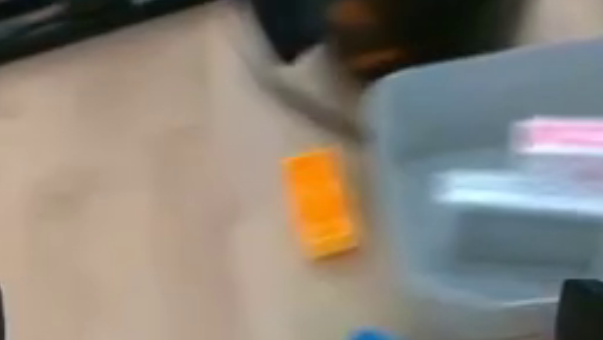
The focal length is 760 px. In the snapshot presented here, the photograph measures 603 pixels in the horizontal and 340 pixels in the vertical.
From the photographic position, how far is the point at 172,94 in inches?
21.88

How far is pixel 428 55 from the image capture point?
47.6 cm

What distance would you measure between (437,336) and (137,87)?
0.945 feet

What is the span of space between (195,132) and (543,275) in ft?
0.803

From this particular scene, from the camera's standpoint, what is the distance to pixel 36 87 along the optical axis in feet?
1.906

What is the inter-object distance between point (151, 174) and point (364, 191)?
0.147 m

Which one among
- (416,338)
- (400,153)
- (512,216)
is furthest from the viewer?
(400,153)

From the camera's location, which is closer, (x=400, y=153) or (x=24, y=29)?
(x=400, y=153)

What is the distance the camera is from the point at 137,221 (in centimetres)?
49.7

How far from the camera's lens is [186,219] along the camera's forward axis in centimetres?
49.2

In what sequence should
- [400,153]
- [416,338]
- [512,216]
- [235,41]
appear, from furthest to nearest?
1. [235,41]
2. [400,153]
3. [416,338]
4. [512,216]

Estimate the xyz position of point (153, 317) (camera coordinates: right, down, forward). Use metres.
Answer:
(-0.091, 0.090, 0.455)

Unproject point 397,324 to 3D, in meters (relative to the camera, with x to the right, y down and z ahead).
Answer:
(0.052, 0.087, 0.435)

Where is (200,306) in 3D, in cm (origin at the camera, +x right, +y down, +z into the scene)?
(-6.3, 8.3, 45.6)

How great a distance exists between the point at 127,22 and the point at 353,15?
0.759 ft

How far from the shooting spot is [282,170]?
19.91 inches

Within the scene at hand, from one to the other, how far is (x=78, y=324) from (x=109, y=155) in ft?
0.427

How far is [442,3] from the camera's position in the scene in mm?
432

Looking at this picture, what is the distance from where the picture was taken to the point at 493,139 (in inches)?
19.04

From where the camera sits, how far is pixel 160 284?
0.467 m

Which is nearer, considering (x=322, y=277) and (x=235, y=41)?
(x=322, y=277)

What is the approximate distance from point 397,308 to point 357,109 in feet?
0.485

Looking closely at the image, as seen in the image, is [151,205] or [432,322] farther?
[151,205]
